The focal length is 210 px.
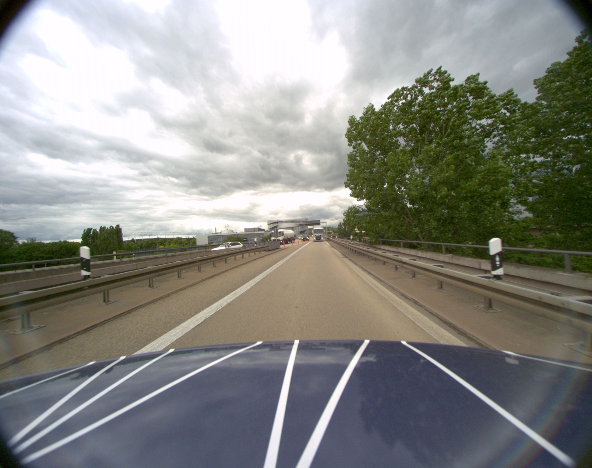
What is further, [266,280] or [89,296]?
[266,280]

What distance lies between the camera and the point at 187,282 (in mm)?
7313

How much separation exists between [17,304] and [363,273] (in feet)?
29.3

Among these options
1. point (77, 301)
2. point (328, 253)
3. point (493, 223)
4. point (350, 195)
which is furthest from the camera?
point (328, 253)

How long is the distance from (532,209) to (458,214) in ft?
42.5

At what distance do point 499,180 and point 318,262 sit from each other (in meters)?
8.73

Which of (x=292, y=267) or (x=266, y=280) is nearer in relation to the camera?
(x=266, y=280)

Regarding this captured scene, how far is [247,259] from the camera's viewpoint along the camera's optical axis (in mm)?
14239

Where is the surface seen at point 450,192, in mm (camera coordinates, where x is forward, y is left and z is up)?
(11576, -8526, 2448)

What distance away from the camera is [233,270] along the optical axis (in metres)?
10.00

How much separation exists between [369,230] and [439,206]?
399 cm

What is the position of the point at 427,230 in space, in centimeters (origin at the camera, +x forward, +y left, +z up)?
(1019, -640, 28)

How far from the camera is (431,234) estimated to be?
35.8ft

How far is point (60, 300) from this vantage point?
3528 mm

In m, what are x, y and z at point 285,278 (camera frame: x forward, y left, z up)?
(8.01, 0.47, -1.63)

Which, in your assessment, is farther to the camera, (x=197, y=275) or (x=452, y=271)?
(x=197, y=275)

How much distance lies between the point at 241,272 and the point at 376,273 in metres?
5.79

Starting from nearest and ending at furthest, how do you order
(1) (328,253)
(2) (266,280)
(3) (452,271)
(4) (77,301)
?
(4) (77,301), (3) (452,271), (2) (266,280), (1) (328,253)

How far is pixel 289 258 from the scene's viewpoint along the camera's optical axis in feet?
48.4

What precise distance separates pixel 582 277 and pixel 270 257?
19.3 metres

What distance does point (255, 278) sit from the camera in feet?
26.2

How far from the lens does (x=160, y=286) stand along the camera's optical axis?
6.86 meters

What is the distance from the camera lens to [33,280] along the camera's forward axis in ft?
29.4
